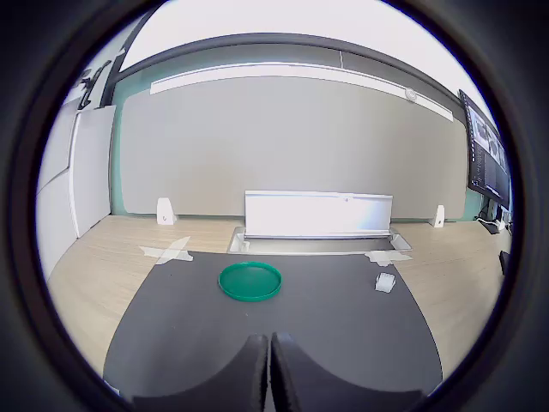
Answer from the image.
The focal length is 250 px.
Query: Point to the mat, then give the depth in inches. Not visible? Then just say 'skip'.
Result: (214,335), 8.8 inches
Query: Tell me the distance from the viewpoint to the lid. Not visible? Then just say 'skip'.
Result: Approximately 12.7 inches.
